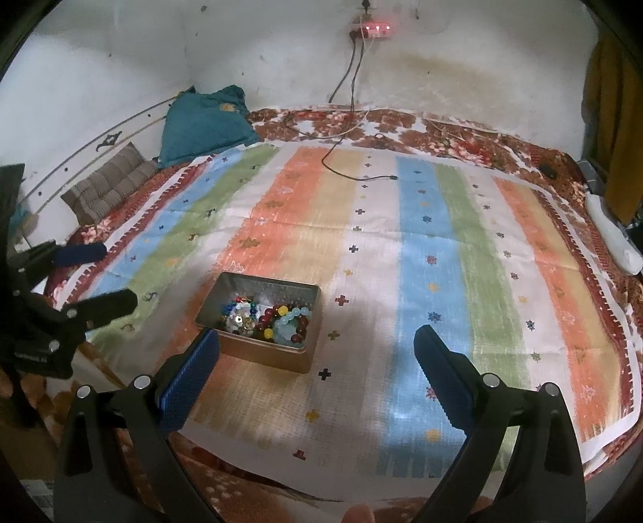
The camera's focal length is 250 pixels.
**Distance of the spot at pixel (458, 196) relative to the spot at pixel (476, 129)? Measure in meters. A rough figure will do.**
0.57 m.

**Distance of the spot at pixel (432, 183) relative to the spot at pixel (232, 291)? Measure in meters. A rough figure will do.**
0.56 m.

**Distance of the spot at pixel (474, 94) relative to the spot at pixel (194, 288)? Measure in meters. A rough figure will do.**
1.21 m.

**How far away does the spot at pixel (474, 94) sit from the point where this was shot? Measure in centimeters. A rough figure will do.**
72 cm.

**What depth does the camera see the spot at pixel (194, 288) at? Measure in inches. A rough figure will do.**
15 in.

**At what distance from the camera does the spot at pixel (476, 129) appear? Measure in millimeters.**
792 mm.

